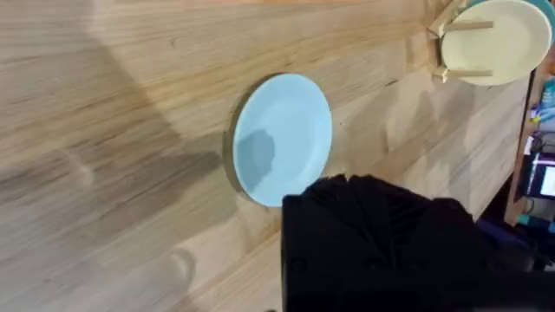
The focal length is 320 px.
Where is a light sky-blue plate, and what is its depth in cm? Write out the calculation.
Location: (282, 134)
Opposite edges: (266, 204), (298, 75)
Apparent span = √((298 - 266)² + (204 - 75)²) = 133 px
Real span ≈ 11.2 cm
Distance = focal length × real span / apparent span = 320 × 11.2 / 133 = 26.9 cm
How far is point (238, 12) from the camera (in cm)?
22.2
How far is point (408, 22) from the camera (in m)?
0.380
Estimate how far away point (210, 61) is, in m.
0.215
